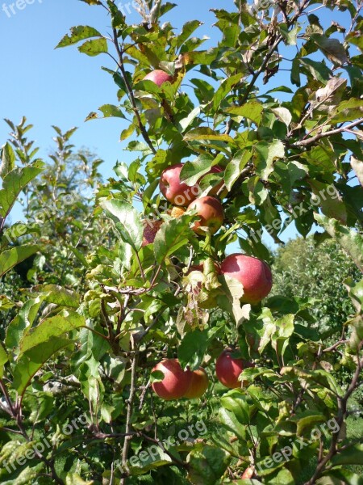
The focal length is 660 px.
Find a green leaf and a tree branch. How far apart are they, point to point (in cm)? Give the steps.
Green leaf: pixel (51, 330), depth ≈ 78.1 cm
Tree branch: pixel (131, 93), depth ≈ 100.7 cm
Offset across the image ≈ 34.2 cm
Depth offset = 100.7 − 78.1 = 22.6 cm
Straight-line distance = √(offset across the image² + depth offset²) = √(34.2² + 22.6²) = 41.0 cm
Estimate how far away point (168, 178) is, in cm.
100.6
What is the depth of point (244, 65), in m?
1.053
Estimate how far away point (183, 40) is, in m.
1.067
